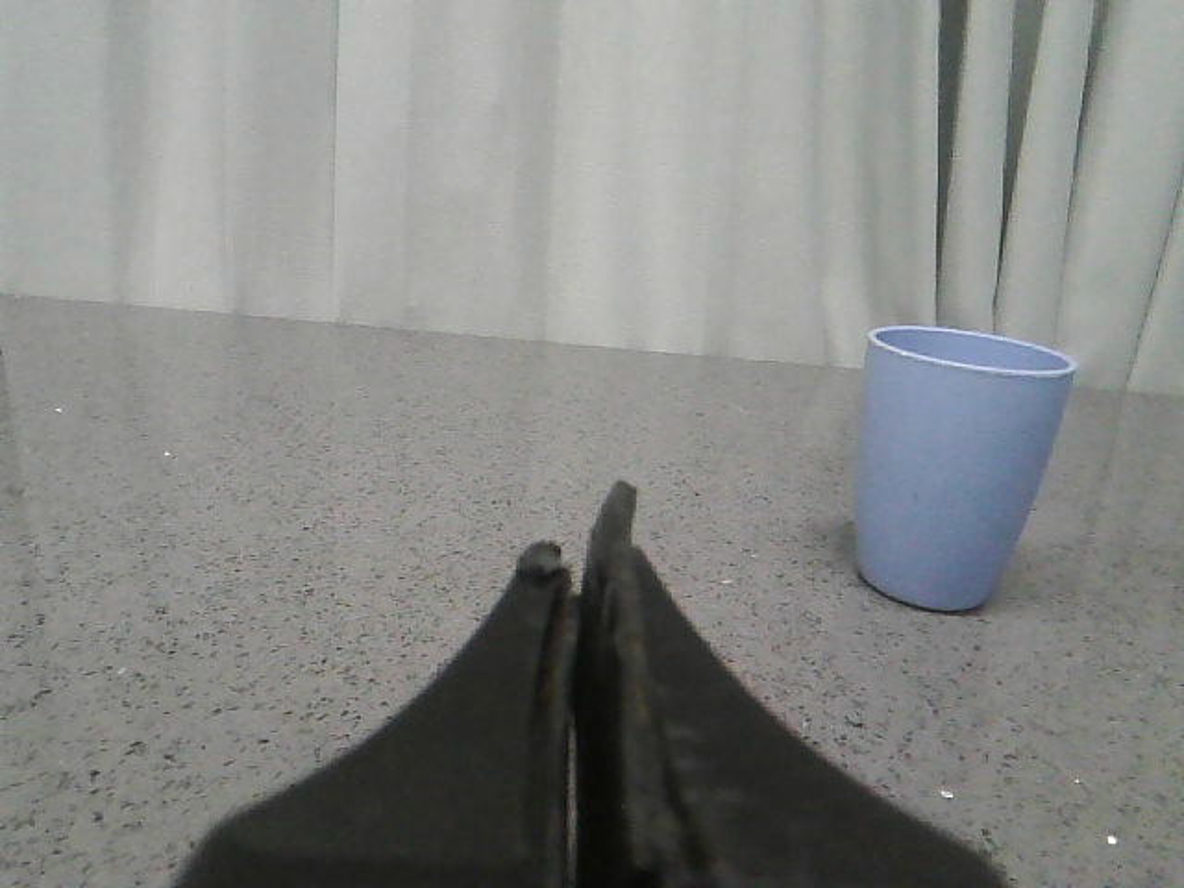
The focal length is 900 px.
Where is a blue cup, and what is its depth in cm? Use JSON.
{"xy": [964, 407], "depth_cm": 33.7}
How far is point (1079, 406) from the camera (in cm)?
73.7
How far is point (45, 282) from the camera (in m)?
0.775
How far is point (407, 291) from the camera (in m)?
0.777
